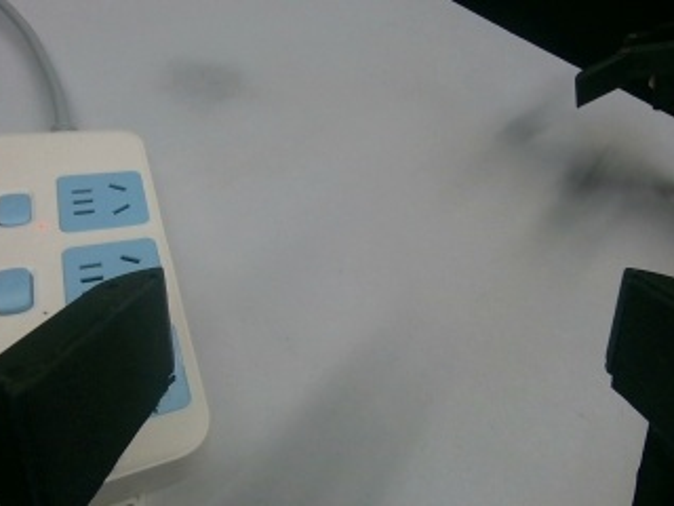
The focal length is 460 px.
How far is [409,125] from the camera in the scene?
351 millimetres

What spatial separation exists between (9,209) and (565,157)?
38.6 cm

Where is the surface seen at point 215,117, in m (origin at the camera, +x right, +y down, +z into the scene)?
(-0.079, -0.089, 0.301)

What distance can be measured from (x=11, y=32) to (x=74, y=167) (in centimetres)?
17.4

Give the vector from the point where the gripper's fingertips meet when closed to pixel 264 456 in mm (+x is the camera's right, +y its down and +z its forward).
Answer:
(-41, 71, 62)

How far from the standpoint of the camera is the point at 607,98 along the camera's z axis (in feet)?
1.60

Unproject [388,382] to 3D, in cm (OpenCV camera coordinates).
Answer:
(2.4, 5.9, 20.7)

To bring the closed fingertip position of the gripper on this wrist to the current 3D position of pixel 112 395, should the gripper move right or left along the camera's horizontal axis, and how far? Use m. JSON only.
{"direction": "left", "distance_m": 0.047}

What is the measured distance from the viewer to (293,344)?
208 mm

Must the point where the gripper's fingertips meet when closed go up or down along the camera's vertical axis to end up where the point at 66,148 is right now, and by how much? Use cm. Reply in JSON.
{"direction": "up", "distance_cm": 5.5}

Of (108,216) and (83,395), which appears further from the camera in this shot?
(108,216)

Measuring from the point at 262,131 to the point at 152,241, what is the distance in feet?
0.45

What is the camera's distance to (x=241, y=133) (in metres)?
0.30

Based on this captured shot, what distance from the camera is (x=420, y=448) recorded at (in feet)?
0.63

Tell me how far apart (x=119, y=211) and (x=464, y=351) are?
0.572 ft

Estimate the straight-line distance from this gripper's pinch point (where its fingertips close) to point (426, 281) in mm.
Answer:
145

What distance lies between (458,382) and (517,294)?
0.251ft

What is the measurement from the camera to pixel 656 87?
0.32 meters

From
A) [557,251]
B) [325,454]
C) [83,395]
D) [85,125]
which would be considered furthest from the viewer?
[557,251]

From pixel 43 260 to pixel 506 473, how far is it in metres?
0.21

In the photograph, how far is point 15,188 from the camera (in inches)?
7.54

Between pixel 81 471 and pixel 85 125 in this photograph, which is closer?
pixel 81 471

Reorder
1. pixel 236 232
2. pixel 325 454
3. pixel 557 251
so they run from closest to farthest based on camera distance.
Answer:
pixel 325 454 < pixel 236 232 < pixel 557 251

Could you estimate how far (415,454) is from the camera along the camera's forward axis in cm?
18.9

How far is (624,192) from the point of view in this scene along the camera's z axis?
36.9 cm

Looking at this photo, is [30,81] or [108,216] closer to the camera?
[108,216]

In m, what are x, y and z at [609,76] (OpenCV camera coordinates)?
(0.193, -0.124, 0.316)
